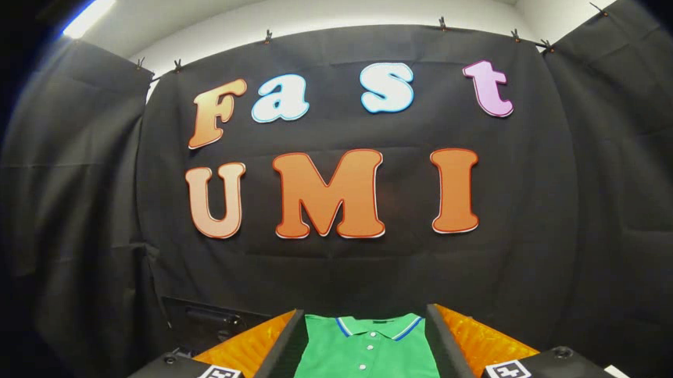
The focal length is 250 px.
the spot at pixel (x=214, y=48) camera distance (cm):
105.3
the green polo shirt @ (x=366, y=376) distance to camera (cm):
26.3
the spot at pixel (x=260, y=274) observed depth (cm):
87.0
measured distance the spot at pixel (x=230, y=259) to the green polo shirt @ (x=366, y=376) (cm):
78.7
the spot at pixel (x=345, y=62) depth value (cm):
88.8
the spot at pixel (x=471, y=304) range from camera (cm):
72.3
